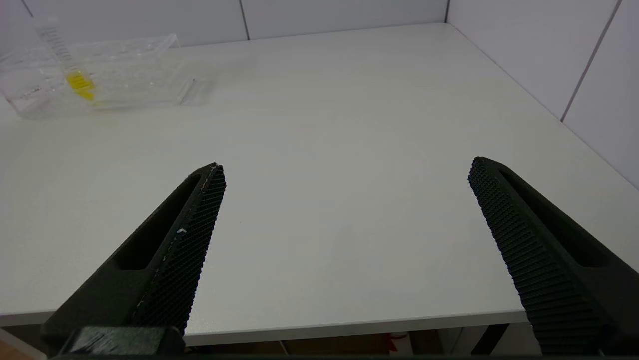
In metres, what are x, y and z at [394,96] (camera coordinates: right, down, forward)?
(0.103, -0.125, 0.463)

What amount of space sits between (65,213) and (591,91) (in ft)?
1.84

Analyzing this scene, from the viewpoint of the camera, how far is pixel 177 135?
0.43 m

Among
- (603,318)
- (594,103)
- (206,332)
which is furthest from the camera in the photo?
(594,103)

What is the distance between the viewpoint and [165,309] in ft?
0.26

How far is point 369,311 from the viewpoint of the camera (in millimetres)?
241

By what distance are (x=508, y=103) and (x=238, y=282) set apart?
40.3cm

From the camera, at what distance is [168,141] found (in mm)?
419

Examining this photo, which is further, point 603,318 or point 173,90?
point 173,90

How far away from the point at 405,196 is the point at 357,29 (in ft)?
1.63

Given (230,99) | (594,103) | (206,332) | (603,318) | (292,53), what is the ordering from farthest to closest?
(292,53)
(230,99)
(594,103)
(206,332)
(603,318)

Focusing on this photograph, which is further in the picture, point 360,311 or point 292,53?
point 292,53

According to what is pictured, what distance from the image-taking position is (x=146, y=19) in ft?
2.12

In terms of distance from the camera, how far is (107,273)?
0.08 metres

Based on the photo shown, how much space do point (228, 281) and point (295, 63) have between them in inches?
16.82

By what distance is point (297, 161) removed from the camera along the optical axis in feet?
1.22

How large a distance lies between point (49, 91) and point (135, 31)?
241 millimetres

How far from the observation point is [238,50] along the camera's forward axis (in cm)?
65.3

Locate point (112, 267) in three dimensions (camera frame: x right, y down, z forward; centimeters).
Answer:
(-5.0, 2.0, 7.7)

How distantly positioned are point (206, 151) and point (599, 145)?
1.425 ft

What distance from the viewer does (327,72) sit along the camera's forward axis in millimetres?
537

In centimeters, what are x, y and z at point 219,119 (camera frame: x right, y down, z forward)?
(-14.2, -9.0, 45.2)

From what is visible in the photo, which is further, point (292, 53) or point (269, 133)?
point (292, 53)
